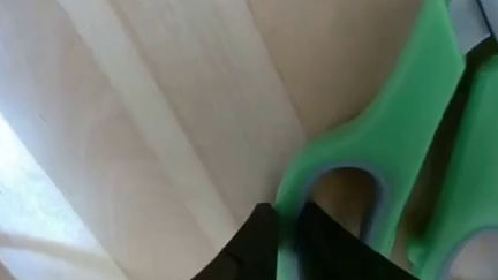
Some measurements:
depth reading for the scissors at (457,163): 82 millimeters.
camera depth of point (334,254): 71 millimeters.
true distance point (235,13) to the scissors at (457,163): 60 millimeters.
